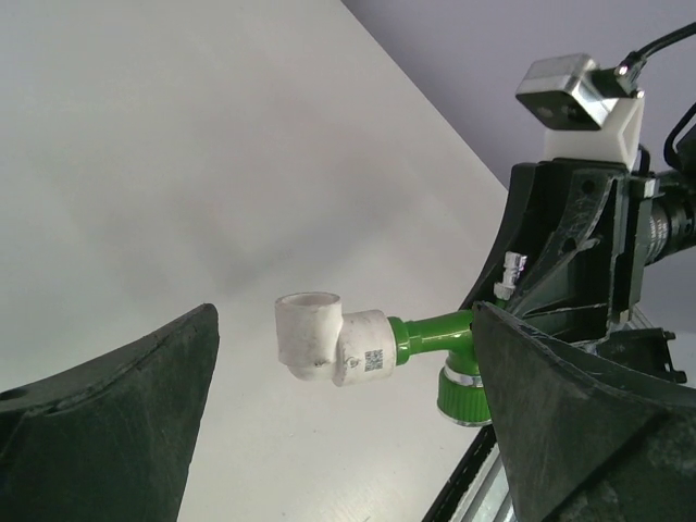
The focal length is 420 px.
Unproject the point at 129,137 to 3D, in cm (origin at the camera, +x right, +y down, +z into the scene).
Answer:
(-23.5, -13.2, 44.6)

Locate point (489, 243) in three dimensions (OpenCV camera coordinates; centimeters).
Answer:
(21.1, -2.9, 64.3)

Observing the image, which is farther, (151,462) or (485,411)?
(485,411)

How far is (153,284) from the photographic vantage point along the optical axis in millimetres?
385

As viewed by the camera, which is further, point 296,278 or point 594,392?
point 296,278

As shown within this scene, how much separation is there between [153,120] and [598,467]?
1.692 feet

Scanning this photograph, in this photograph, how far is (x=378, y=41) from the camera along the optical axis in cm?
83.6

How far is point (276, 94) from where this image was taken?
23.00 inches

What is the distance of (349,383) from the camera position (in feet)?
0.694

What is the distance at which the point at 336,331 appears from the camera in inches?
8.26

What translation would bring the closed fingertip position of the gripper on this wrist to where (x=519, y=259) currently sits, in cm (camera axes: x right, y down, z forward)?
(10.2, -2.0, 10.3)

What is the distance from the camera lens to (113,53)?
19.31 inches

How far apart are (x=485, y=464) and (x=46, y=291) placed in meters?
0.454

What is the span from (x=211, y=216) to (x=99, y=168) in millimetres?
115

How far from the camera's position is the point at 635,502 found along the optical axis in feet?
0.222

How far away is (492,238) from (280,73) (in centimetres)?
40.1

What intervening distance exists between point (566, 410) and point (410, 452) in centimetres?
37.5

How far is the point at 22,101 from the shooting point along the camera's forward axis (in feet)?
1.347

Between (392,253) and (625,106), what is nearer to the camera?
(625,106)

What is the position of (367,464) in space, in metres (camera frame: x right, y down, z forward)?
(0.015, 0.191, 0.397)

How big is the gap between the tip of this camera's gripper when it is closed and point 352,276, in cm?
34.5

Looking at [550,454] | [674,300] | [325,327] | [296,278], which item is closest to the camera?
[550,454]

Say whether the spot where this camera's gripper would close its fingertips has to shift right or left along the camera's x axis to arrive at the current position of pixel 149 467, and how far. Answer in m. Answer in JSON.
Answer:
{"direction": "left", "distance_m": 0.045}

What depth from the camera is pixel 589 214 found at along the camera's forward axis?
224 mm

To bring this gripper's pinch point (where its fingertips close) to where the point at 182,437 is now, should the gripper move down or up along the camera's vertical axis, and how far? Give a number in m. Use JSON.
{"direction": "down", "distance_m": 0.030}

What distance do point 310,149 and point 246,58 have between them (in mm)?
169

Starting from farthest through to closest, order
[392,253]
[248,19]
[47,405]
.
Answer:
[248,19]
[392,253]
[47,405]
